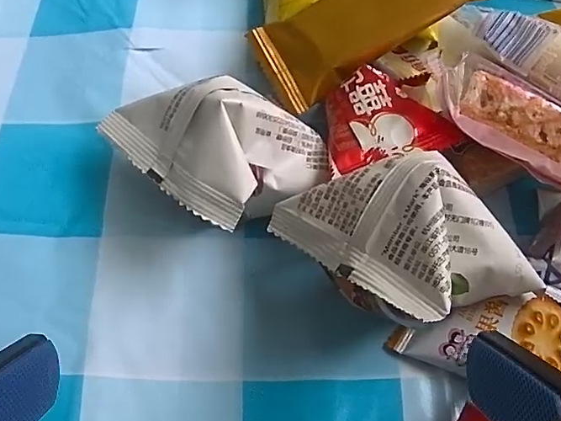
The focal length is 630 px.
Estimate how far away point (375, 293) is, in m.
0.184
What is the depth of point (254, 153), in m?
0.218
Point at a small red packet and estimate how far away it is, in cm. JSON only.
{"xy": [373, 119], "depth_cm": 22.4}
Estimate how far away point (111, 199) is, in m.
0.249
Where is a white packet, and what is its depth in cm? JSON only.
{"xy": [223, 150], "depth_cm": 20.6}
